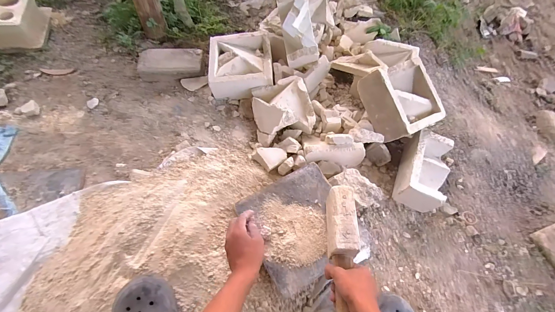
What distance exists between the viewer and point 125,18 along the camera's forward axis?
976 millimetres

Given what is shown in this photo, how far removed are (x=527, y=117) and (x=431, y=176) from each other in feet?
2.690

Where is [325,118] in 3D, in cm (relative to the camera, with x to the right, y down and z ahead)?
(14.6, -11.3, 80.1)

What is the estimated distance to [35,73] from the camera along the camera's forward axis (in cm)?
93.9

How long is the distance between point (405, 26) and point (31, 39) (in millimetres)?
1406

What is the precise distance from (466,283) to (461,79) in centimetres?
78.0

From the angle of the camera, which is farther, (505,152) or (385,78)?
(505,152)

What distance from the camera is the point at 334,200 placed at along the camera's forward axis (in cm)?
55.7

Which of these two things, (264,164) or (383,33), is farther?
(383,33)

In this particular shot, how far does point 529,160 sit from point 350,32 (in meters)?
0.742

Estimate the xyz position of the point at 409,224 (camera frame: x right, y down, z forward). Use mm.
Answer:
(360, 187, 722)

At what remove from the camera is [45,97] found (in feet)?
2.901

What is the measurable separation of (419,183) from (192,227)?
22.33 inches

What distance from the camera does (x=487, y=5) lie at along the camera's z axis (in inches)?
58.22

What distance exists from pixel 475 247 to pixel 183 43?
114.6cm

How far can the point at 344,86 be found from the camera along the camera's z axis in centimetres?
95.9

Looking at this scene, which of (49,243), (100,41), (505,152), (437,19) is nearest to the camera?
(49,243)

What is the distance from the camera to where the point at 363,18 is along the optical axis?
111.4 centimetres

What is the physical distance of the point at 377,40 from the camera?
92.7cm

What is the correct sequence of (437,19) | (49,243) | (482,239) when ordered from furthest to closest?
(437,19) > (482,239) > (49,243)

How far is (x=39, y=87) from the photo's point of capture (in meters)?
0.910

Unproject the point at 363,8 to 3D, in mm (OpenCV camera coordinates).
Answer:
(362, -621, 1118)
